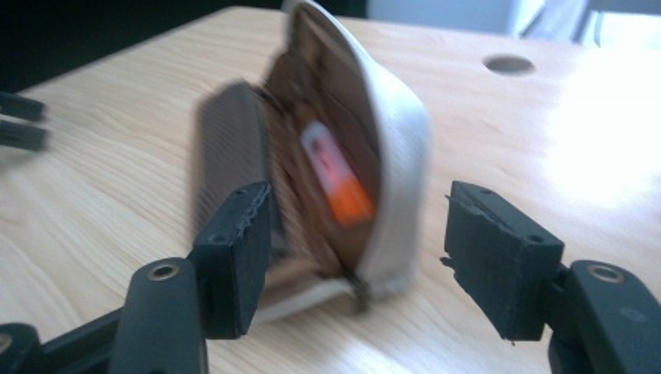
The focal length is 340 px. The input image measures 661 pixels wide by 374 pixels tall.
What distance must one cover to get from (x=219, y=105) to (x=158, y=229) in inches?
4.15

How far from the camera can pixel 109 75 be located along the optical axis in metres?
0.484

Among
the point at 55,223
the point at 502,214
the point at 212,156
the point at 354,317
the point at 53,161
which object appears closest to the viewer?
the point at 502,214

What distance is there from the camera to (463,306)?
0.588ft

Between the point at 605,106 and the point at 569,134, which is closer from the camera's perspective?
the point at 569,134

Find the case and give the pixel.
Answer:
(335, 156)

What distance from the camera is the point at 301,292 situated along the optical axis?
6.65 inches

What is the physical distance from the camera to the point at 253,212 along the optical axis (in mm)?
83

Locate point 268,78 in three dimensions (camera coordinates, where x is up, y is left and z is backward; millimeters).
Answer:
(97, 55, -305)

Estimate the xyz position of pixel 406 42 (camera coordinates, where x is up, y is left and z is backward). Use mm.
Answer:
(192, -102, -450)

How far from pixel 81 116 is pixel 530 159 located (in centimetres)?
47.1

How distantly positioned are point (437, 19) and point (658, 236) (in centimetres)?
176.5

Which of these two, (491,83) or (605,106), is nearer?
(605,106)

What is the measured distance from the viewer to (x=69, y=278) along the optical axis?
0.221 m

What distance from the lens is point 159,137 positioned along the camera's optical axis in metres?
0.340

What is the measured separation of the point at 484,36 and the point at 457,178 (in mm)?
290

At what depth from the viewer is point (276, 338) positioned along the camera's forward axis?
0.178 meters

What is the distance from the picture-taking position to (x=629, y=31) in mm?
1424
